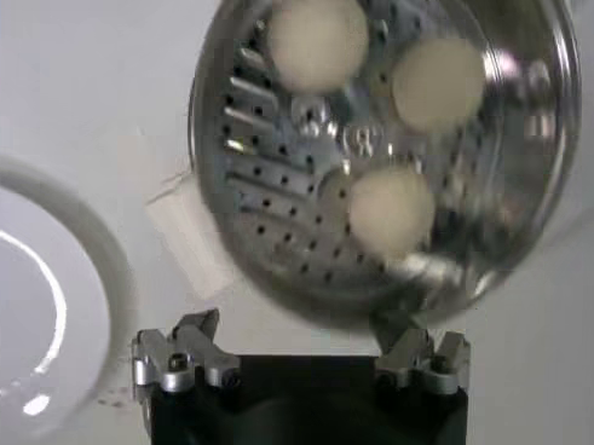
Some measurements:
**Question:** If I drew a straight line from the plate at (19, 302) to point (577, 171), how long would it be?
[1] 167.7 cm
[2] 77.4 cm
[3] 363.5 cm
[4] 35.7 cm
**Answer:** 2

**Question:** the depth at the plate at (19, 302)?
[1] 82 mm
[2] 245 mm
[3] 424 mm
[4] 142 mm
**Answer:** 3

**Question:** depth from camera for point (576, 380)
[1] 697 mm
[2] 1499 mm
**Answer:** 1

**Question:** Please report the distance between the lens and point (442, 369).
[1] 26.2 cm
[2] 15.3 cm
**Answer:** 2

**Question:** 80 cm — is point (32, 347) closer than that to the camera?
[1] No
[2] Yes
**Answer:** 2

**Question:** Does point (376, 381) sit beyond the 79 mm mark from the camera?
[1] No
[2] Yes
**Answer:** 2

